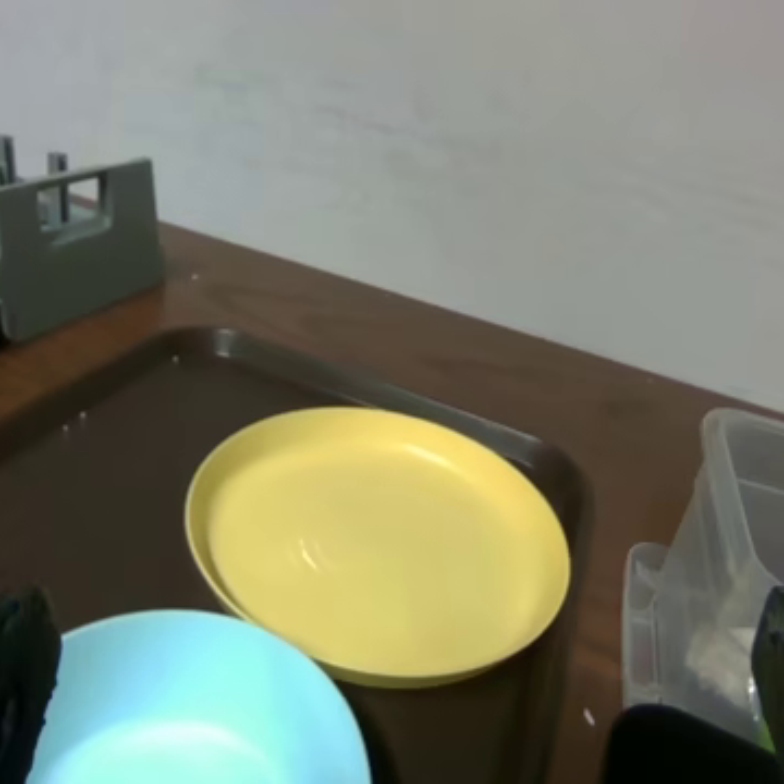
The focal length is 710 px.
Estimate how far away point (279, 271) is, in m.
0.64
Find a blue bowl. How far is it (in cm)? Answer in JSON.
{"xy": [192, 700], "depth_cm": 24.3}
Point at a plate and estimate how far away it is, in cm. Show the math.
Pixel: (382, 545)
Edges: (221, 444), (534, 637)
Apparent size = √((534 - 221)² + (637 - 444)²) = 368 px
Real size ≈ 18.0 cm
Depth = focal length × real size / apparent size = 710 × 18.0 / 368 = 34.7 cm
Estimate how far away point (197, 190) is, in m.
0.67
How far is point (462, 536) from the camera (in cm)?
36.4
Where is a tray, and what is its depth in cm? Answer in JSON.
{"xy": [51, 510], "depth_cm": 33.3}
